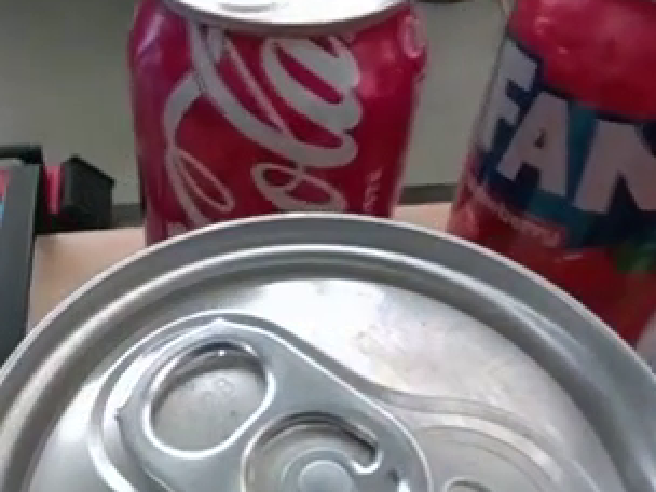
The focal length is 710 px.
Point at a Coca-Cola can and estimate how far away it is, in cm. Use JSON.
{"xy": [281, 59], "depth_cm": 12.6}
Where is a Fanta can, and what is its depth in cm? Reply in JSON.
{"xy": [648, 100], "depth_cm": 14.1}
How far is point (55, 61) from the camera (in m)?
2.257
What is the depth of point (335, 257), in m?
0.074
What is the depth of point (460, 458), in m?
0.063
